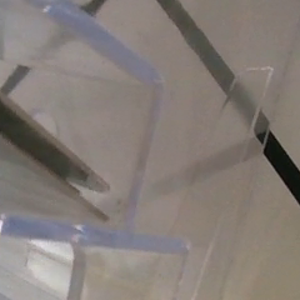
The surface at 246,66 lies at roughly 0.107 metres from the camera.
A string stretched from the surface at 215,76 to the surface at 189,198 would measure 0.027 metres.
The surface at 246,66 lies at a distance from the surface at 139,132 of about 0.029 metres.
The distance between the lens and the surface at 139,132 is 0.116 metres.
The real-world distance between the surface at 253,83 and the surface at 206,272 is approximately 0.042 metres.
